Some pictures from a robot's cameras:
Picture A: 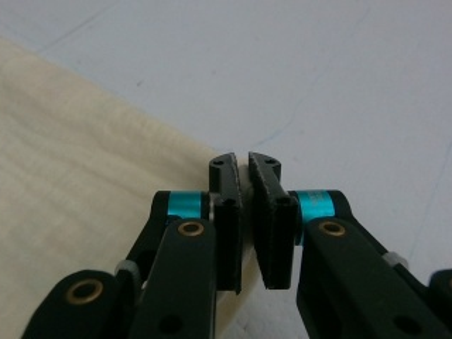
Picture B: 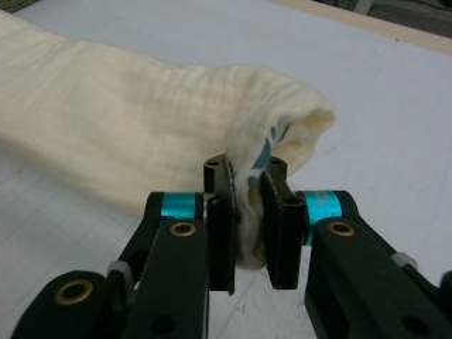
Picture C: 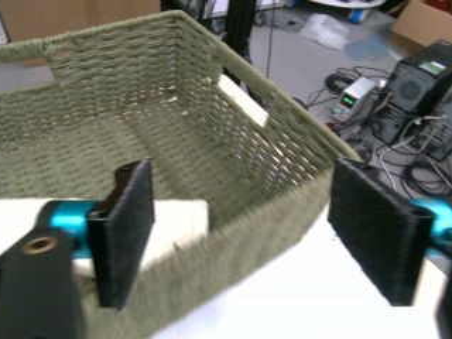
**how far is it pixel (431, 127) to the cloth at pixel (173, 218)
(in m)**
approx. 1.462 m

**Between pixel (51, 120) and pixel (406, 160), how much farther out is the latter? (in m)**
approx. 1.080 m

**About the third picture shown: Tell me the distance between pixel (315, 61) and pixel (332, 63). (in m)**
approx. 0.105 m

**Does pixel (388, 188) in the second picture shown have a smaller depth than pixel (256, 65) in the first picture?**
no

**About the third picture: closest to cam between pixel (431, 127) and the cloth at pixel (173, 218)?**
the cloth at pixel (173, 218)

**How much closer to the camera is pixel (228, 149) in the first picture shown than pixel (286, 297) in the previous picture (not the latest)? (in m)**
0.023 m

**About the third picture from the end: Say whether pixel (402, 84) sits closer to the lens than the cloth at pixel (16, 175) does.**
no

